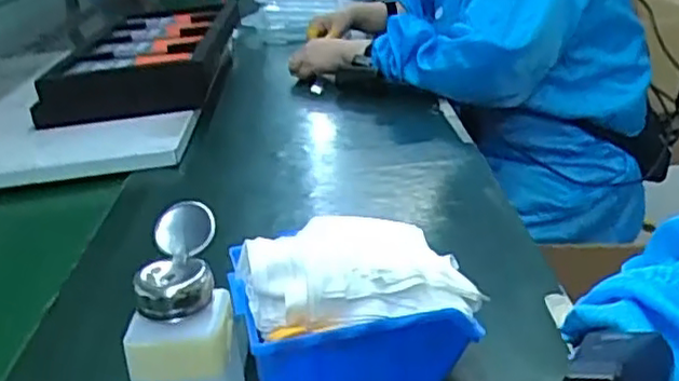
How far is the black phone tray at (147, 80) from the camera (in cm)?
103.3
